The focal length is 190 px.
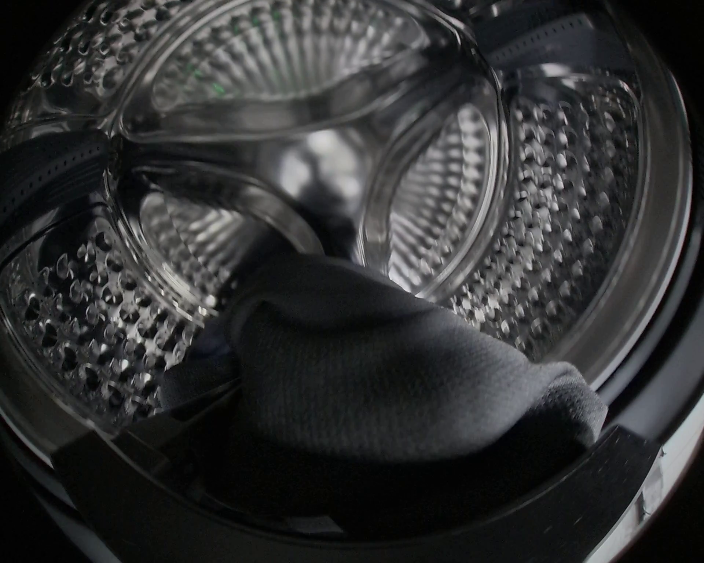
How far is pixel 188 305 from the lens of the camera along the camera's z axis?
20.9 centimetres

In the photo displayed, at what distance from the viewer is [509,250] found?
20.9 centimetres

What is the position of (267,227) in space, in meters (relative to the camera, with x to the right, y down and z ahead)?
(-0.082, -0.052, 0.174)

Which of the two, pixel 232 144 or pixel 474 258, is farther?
pixel 474 258

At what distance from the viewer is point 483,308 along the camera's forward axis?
0.224 meters

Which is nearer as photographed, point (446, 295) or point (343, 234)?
point (343, 234)

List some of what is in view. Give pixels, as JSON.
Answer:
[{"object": "drum", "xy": [579, 182]}]

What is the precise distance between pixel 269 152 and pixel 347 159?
0.209ft

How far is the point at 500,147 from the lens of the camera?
0.593ft

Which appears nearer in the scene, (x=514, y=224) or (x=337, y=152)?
(x=337, y=152)

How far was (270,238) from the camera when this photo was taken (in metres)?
0.182

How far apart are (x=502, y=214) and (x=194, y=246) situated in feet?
1.328

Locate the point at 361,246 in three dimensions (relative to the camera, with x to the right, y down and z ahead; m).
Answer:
(0.011, -0.036, 0.196)

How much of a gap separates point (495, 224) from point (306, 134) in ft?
0.881

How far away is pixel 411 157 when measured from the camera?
15.7 centimetres

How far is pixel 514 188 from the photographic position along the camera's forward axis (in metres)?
0.193

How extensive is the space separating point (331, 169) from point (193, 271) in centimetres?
21.1

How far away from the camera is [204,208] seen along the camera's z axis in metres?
0.153
